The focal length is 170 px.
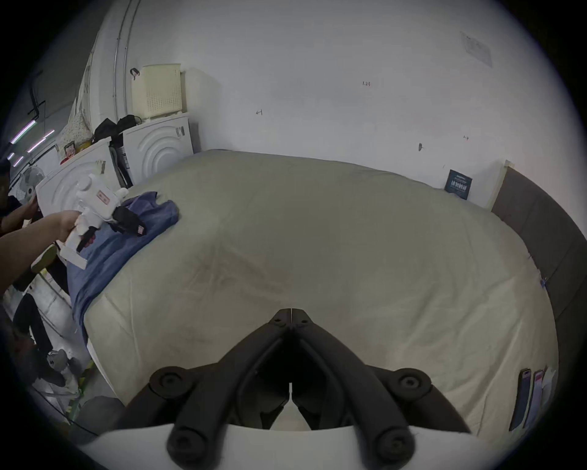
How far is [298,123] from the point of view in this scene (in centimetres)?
88.6

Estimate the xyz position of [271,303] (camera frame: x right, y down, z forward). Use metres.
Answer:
(-0.032, 0.097, 0.235)

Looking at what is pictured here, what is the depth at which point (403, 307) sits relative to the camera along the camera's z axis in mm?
221

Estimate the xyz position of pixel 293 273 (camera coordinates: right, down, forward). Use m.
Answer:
(0.000, 0.061, 0.278)

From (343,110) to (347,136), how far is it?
0.492 feet

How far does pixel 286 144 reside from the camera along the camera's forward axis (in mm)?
992

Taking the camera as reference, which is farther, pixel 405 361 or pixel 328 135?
pixel 328 135

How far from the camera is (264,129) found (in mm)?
982

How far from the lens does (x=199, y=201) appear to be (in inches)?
18.24

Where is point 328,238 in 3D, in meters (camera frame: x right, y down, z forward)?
(0.071, 0.006, 0.348)

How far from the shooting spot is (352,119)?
764 millimetres

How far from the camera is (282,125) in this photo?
92.7 centimetres

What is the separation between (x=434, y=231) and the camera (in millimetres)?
376

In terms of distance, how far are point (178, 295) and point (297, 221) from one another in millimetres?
286

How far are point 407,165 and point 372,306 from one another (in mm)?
900

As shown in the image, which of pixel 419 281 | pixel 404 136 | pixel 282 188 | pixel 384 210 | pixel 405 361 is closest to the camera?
pixel 405 361

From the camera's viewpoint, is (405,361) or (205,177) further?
(205,177)

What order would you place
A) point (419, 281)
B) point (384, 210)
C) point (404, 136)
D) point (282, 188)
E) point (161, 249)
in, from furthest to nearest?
1. point (404, 136)
2. point (282, 188)
3. point (384, 210)
4. point (161, 249)
5. point (419, 281)

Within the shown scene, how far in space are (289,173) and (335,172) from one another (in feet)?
0.672

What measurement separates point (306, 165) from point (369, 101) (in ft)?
1.656

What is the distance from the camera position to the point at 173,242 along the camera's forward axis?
325 millimetres

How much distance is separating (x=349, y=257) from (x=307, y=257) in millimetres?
79

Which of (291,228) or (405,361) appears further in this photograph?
(291,228)
